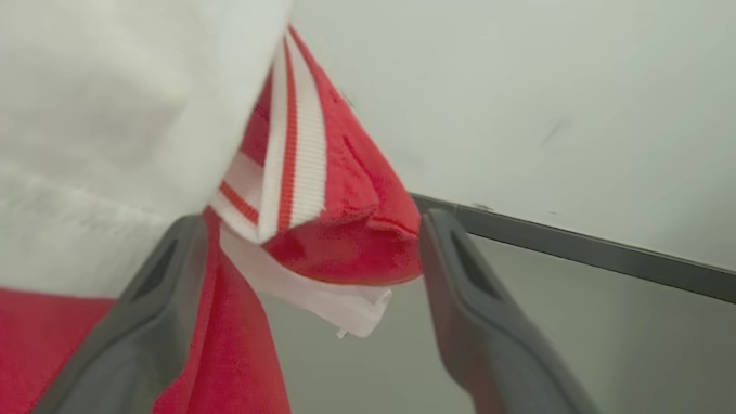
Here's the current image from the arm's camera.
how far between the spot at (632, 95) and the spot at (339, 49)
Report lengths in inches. 13.0 in
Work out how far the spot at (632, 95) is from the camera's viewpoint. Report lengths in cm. 58.0 cm
